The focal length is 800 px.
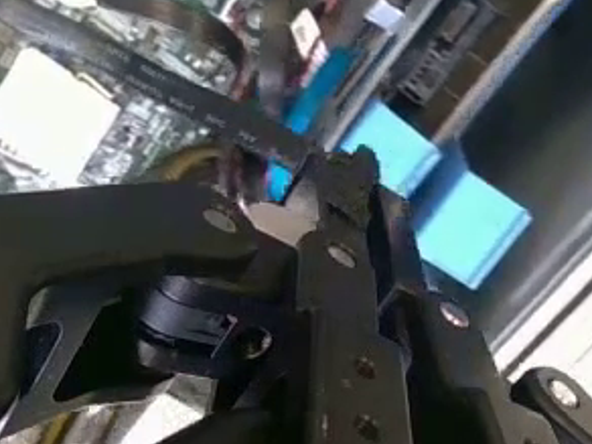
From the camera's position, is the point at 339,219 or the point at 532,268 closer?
the point at 339,219

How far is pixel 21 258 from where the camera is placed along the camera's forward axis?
0.09 meters

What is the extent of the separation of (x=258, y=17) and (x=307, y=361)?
0.833ft

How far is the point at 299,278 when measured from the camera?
10.7 centimetres

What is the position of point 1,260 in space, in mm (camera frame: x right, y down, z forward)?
(-30, 4, 83)

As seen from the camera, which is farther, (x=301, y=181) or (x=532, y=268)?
(x=532, y=268)

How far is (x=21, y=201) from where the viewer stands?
93 mm

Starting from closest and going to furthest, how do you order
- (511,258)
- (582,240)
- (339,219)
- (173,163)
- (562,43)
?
(339,219), (582,240), (511,258), (173,163), (562,43)

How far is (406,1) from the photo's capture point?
238 millimetres

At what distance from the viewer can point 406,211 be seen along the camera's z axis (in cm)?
15.1

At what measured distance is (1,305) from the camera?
7.8cm

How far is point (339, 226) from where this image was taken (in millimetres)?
130

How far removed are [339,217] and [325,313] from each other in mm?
35

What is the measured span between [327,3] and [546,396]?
0.627 ft

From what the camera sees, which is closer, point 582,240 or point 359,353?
point 359,353

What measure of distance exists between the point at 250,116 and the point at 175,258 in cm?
7.0

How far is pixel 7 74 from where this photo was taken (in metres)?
0.34

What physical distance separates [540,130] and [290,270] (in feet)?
0.64

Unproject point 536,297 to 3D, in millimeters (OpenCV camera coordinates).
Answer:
(64, 20, 209)

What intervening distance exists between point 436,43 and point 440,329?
10.1 cm

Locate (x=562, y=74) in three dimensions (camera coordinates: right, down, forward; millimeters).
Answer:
(99, -55, 295)

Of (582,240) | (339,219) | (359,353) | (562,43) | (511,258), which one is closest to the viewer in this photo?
(359,353)

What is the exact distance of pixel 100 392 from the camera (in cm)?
9.9
